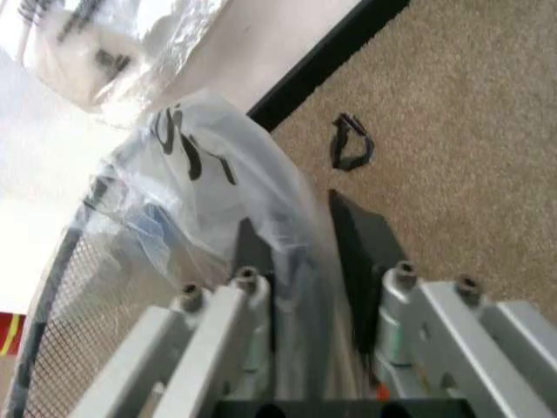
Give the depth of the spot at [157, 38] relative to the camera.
Approx. 29.4 cm.

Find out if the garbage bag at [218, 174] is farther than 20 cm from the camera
No.

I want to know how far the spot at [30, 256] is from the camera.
Approx. 58.5 cm.

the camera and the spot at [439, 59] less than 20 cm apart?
No.

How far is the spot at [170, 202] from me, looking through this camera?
Approx. 15.7 cm.

